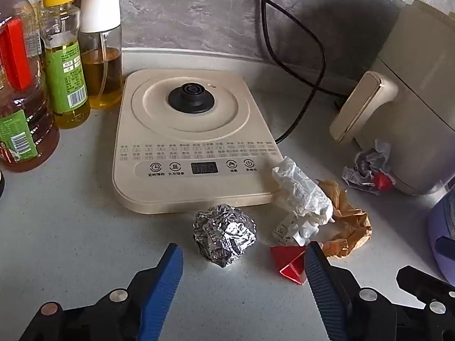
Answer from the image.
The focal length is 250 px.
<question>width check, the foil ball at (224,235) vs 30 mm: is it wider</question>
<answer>Yes</answer>
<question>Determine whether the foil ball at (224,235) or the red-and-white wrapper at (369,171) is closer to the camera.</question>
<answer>foil ball</answer>
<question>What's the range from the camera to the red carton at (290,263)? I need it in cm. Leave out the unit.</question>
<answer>21.3</answer>
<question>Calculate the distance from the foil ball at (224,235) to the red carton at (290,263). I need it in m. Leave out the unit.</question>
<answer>0.072</answer>
